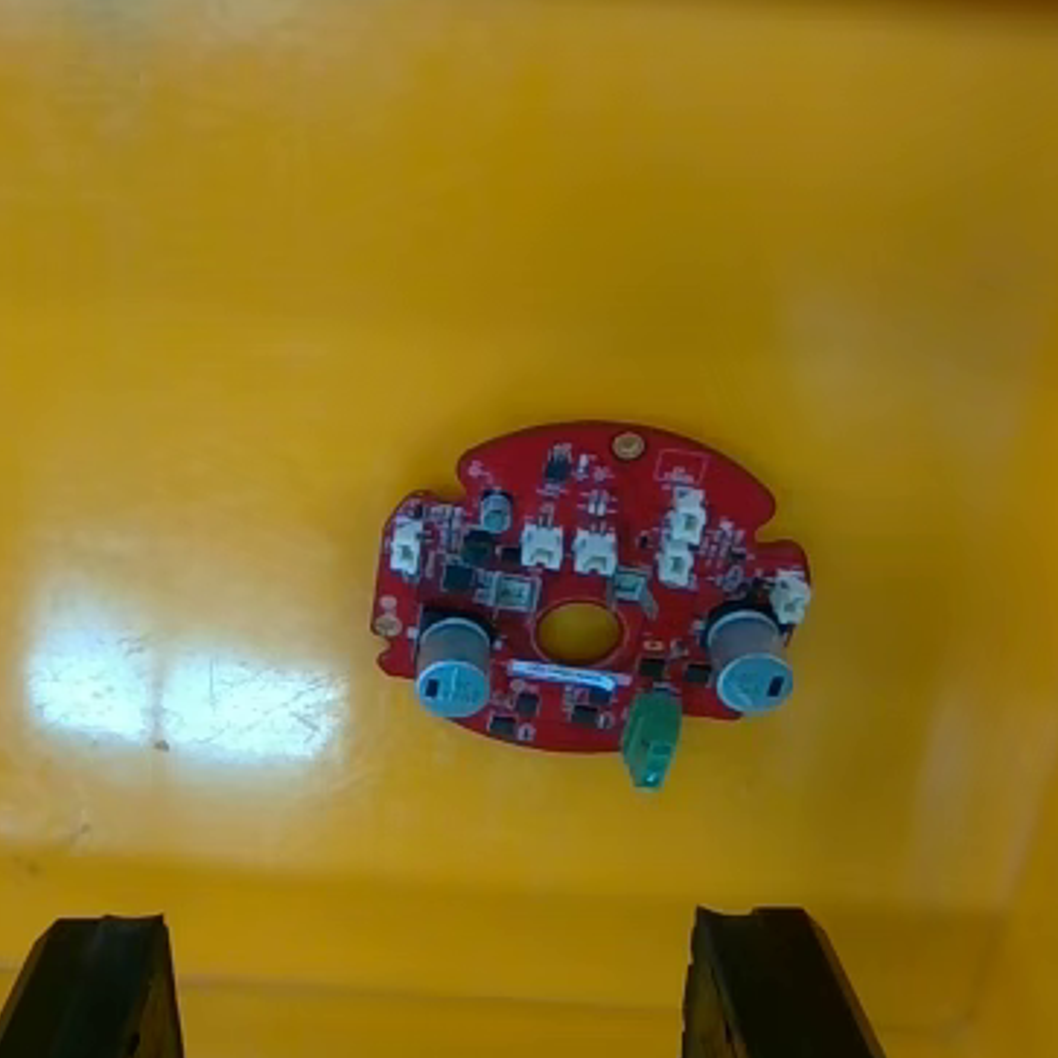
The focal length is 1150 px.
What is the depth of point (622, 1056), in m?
0.294
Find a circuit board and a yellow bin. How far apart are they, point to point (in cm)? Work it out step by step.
Circuit board: at (668, 537), depth ≈ 23.5 cm
Yellow bin: at (176, 71), depth ≈ 21.6 cm
Difference in the image plane ≈ 13.2 cm
Depth difference = 23.5 - 21.6 = 1.9 cm
Total distance = sqrt(difference in the image plane^2 + depth difference^2) = sqrt(13.2^2 + 1.9^2) = 13.3 cm
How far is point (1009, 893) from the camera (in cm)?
28.5
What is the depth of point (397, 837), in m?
0.283
